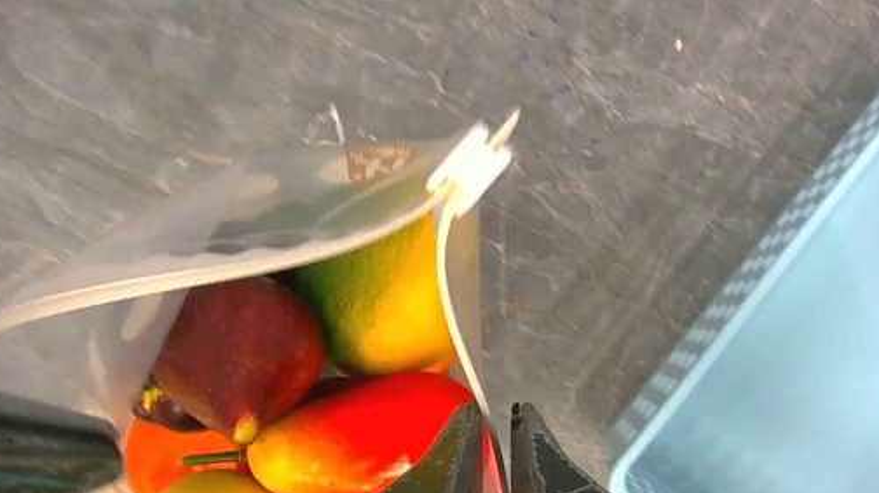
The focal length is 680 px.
If this photo were rotated 180 degrees, would the food @ (243, 357) end up right of centre? -> yes
If the image were rotated 180 degrees, which side would the food @ (243, 357) be on, right or left? -> right
